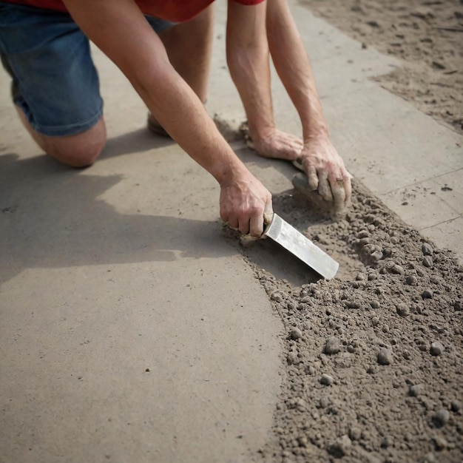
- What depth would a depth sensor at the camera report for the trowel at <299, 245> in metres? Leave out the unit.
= 1.26
